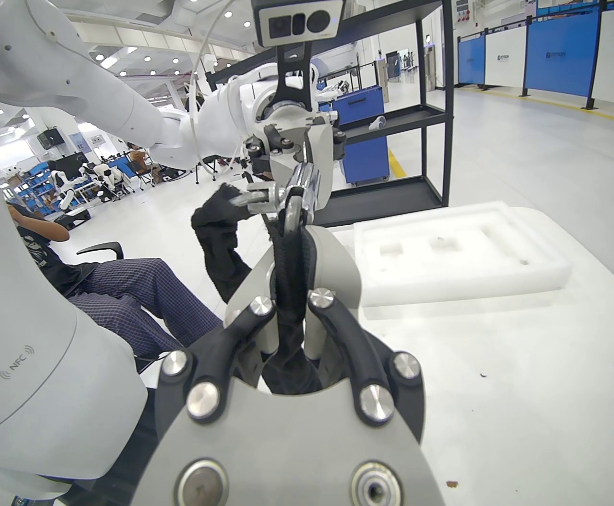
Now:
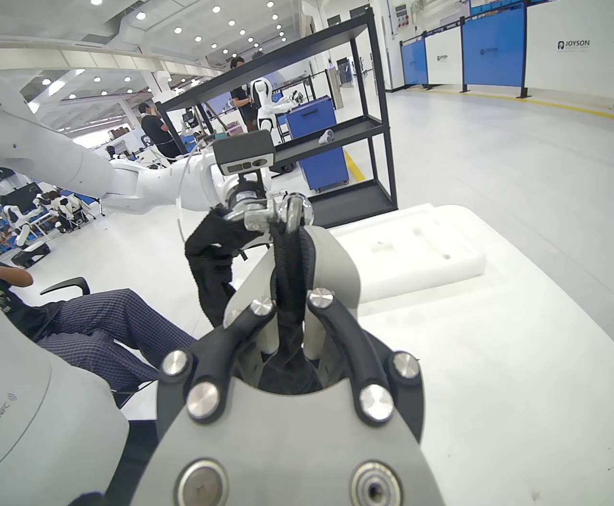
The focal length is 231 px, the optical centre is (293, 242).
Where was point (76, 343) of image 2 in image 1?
[104, 304]
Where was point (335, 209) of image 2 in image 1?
[373, 203]
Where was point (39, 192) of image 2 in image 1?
[85, 162]
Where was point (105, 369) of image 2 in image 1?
[130, 333]
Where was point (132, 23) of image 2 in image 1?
[185, 5]
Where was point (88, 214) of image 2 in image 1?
[128, 187]
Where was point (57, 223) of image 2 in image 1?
[99, 192]
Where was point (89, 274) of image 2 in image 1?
[124, 240]
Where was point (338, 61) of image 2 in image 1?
[388, 54]
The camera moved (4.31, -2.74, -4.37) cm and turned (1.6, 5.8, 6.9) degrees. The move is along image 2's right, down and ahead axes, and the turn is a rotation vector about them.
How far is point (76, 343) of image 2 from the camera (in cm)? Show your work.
Same point in image 1: (104, 304)
Lens distortion: too large to triangulate
Depth by eye ≈ 75.2 cm
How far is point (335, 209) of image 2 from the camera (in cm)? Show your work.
Same point in image 1: (373, 203)
Lens distortion: small
Corrected for the turn = (373, 203) rotated by (-1.6, -5.8, -6.9) degrees = (343, 203)
Parallax in x = 343 - 335 = 8 px, too small to triangulate
Depth by eye ≈ 109.2 cm
